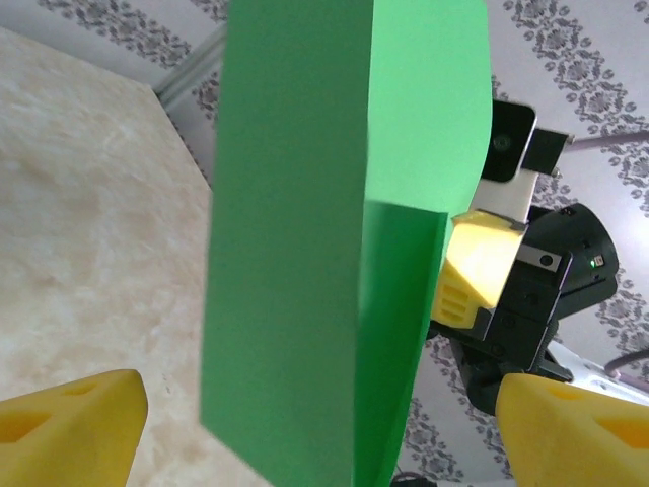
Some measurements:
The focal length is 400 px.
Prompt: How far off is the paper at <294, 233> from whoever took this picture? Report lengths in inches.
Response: About 4in.

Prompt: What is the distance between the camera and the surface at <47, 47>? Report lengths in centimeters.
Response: 54cm or so.

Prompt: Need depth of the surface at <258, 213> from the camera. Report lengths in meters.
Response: It's roughly 0.10m from the lens.

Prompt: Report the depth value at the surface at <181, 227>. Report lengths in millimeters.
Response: I'd estimate 586mm.

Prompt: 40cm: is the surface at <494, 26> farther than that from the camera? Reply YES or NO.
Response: YES

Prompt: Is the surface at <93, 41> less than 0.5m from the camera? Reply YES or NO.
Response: NO

